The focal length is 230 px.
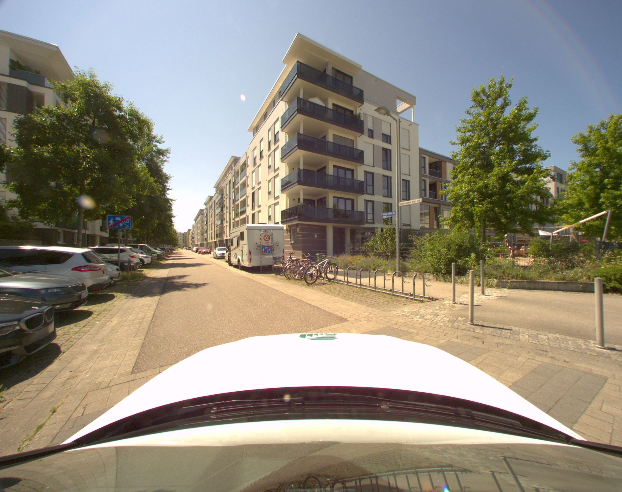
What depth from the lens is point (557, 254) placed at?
8683mm

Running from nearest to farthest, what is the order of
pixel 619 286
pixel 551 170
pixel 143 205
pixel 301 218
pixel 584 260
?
pixel 619 286, pixel 584 260, pixel 551 170, pixel 301 218, pixel 143 205

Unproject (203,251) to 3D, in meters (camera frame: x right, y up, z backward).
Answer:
(-22.34, -1.27, -46.29)

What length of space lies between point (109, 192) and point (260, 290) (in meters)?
9.18

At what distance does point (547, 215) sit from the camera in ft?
30.6

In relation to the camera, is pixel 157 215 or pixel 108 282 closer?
pixel 108 282

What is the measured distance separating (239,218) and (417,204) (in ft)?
87.0

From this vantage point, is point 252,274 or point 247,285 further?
point 252,274

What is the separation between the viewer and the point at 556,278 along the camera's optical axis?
7175 millimetres

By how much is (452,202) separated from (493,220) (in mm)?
2200

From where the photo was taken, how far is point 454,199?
439 inches

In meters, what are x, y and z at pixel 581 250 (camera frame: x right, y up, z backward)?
(11.33, -0.24, -9.90)

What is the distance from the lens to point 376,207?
23472 mm

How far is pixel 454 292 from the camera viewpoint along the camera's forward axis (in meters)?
5.72

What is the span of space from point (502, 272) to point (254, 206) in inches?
1138

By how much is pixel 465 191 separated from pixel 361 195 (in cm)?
1232

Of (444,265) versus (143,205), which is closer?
(444,265)

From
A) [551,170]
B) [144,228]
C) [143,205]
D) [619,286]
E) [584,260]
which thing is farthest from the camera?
[144,228]

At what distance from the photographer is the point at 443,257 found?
29.3 feet

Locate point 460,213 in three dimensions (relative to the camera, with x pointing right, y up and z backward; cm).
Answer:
(701, 150, -1121)

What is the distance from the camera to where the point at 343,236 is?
24.8 metres

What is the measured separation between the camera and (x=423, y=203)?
29.3 metres

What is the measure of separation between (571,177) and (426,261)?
13.0 metres
